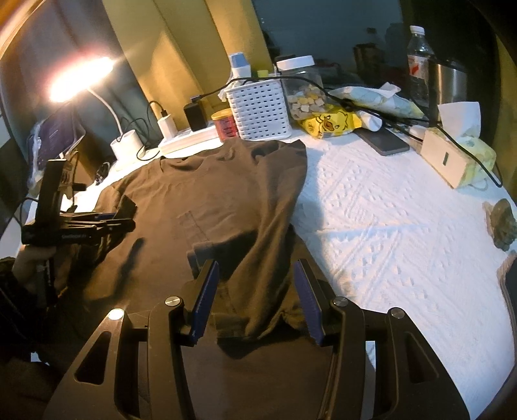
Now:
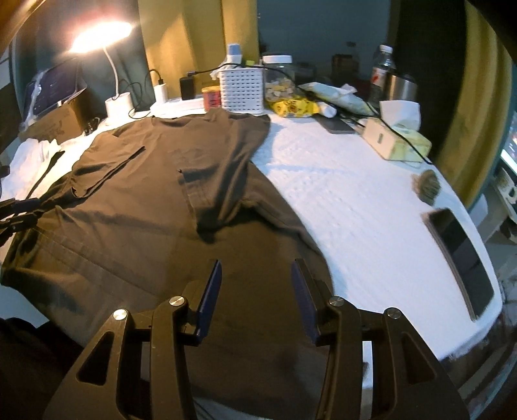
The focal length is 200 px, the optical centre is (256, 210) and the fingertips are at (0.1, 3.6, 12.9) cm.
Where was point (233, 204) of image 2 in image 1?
[270, 315]
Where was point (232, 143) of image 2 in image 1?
[261, 195]
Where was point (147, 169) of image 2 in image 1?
[156, 242]
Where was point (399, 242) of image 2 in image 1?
[474, 328]
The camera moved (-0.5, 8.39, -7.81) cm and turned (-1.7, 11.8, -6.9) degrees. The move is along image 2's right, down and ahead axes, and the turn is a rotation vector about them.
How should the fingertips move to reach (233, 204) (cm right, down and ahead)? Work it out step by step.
In image 1: (270, 315)
Lens distortion: too large to triangulate
Depth: about 21.1 cm
Right of the camera = (x - centre x) * depth / focal length = (233 - 256) * 21.1 / 200 = -2.4 cm
Down from the camera = (y - centre y) * depth / focal length = (204 - 210) * 21.1 / 200 = -0.6 cm
From the fingertips = (right, down, depth) - fingertips = (-2.4, -0.6, 21.1) - (0.1, 3.6, 12.9) = (-2.5, -4.2, 8.2) cm
Would the fingertips close on that exact spot? no
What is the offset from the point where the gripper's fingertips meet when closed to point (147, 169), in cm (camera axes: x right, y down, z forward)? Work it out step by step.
In image 1: (156, 242)
Lens distortion: too large to triangulate
Depth: about 27.5 cm
Right of the camera: about -17.0 cm
Down from the camera: about -6.5 cm
From the fingertips = (right, down, depth) - fingertips = (-17.0, -6.5, 27.5) - (0.1, 3.6, 12.9) = (-17.1, -10.1, 14.6) cm
Would the fingertips close on that exact spot? no
